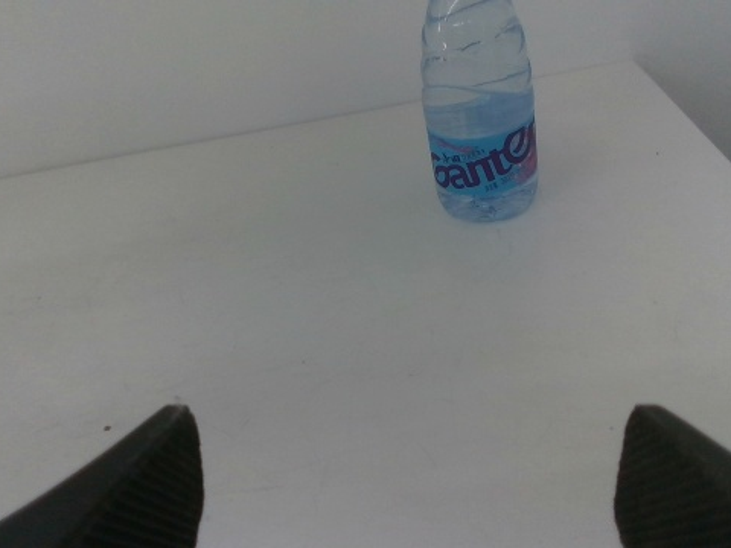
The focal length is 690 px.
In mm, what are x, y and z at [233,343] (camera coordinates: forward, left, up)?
(385, 73, -39)

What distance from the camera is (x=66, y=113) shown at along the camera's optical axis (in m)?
0.624

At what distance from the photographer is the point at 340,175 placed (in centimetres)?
52.4

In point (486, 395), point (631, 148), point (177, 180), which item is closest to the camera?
point (486, 395)

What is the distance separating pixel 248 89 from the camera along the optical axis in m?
0.609

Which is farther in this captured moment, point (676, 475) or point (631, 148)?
point (631, 148)

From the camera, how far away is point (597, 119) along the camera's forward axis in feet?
1.709

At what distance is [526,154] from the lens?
0.405 meters

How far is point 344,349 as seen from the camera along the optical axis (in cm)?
36.5

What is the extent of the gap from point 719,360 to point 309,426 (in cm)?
18.9

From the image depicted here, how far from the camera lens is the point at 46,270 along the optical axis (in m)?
0.488

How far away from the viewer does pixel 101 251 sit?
1.627ft

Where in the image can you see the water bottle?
(480,114)

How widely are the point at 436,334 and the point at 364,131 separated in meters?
0.268

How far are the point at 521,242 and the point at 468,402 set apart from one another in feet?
0.426

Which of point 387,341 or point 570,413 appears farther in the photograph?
point 387,341

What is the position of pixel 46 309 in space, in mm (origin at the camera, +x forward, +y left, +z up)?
(448, 205, -23)
